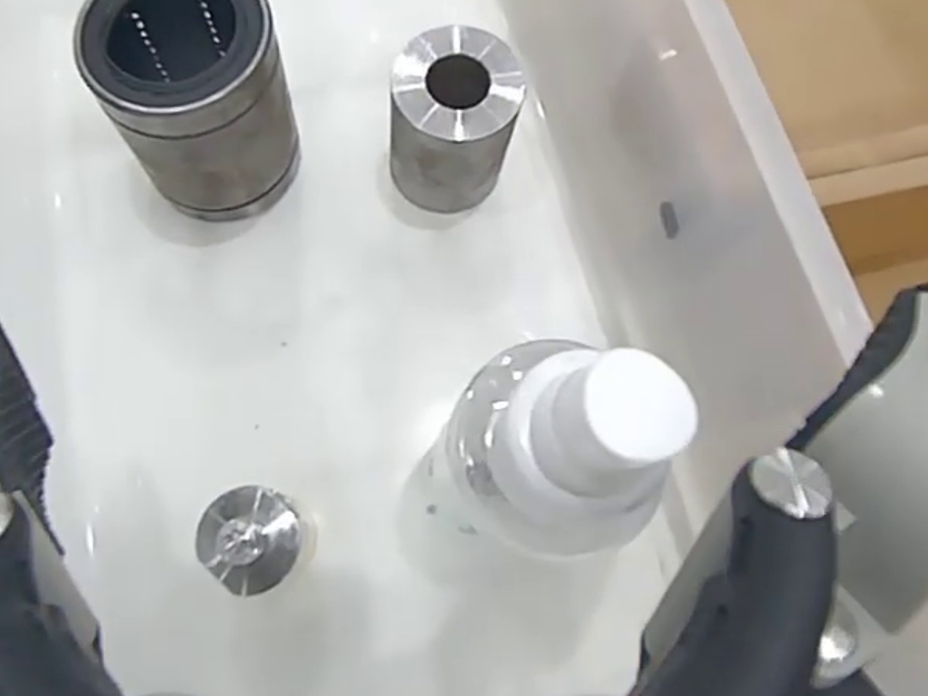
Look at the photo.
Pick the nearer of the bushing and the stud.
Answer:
The stud
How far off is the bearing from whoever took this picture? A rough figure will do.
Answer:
18 cm
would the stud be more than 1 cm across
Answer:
Yes
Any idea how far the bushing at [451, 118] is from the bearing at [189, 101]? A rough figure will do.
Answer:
7 cm
